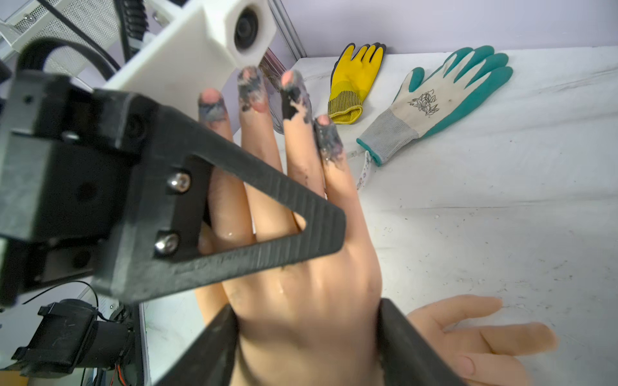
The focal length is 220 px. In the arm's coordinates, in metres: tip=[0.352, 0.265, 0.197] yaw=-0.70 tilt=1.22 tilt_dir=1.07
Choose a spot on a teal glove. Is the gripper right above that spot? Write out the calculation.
Teal glove: at (432, 103)
Going straight down, the gripper lands at: (306, 311)
Error right in the image ≈ 0.135 m
Error up in the image ≈ 0.278 m
Image right, in the arm's axes = (cos(yaw), sin(yaw)) = (cos(-0.70), sin(-0.70)) = (0.765, -0.644)
Image up, in the arm's axes = (-sin(yaw), cos(yaw)) = (0.644, 0.765)
Move = error right * image right + error up * image up = 0.135 * (0.765, -0.644) + 0.278 * (0.644, 0.765) = (0.282, 0.126) m
Goal = tip + move = (0.352, 0.265) + (0.282, 0.126) = (0.634, 0.391) m
Length of the move = sqrt(0.282^2 + 0.126^2) = 0.309 m
Lined up (within 0.02 m)? 0.309 >= 0.02, so no
